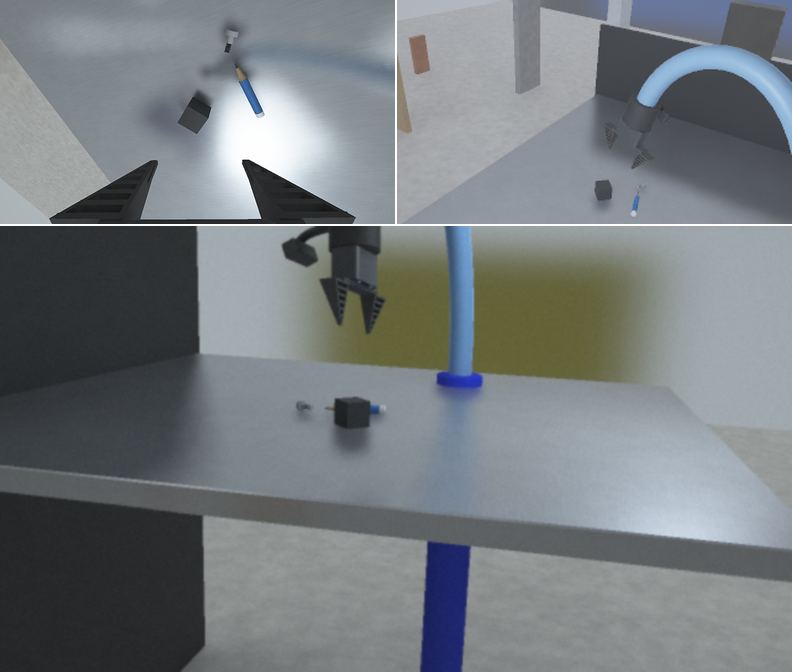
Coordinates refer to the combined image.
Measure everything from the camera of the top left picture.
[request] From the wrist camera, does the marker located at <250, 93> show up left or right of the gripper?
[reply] Right
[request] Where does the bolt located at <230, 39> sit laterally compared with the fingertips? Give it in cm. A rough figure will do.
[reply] Right: 4 cm
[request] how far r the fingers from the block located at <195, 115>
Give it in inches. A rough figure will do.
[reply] 4 in
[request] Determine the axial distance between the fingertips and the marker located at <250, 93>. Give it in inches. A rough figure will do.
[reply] 4 in
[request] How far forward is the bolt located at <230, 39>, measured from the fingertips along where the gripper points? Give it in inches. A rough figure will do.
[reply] 4 in
